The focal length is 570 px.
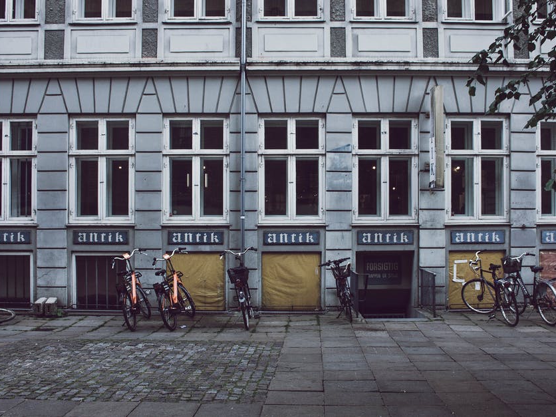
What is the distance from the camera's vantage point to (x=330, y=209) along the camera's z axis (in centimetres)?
1177

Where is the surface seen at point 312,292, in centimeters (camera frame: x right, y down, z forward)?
(73, 176, 1185)

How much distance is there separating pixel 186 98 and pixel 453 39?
19.0 ft

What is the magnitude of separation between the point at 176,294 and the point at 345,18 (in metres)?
6.68

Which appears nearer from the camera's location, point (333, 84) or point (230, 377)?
point (230, 377)

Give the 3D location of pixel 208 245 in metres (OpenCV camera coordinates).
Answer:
(-1.45, 0.76, 11.83)

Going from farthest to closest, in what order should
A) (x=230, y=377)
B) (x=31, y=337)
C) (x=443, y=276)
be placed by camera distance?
(x=443, y=276) > (x=31, y=337) > (x=230, y=377)

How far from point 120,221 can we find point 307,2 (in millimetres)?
6162

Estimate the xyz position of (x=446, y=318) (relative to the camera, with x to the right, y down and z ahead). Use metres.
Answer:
(3.24, 2.12, 10.83)

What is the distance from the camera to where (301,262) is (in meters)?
11.9

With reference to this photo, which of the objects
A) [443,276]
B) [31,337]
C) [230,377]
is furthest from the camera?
[443,276]

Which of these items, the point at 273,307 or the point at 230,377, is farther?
the point at 273,307

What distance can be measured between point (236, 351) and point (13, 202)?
6956mm

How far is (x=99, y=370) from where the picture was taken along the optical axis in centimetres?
712

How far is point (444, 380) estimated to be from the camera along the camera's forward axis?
21.7ft

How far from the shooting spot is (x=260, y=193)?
1189 centimetres

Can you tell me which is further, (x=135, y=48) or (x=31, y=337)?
(x=135, y=48)

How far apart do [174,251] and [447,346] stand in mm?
5294

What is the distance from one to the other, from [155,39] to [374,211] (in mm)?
5894

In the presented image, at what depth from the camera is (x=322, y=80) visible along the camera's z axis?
11.8 meters

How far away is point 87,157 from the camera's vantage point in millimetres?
12176

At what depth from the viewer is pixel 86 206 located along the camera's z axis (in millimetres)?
12216

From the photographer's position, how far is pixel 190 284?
11.9 meters
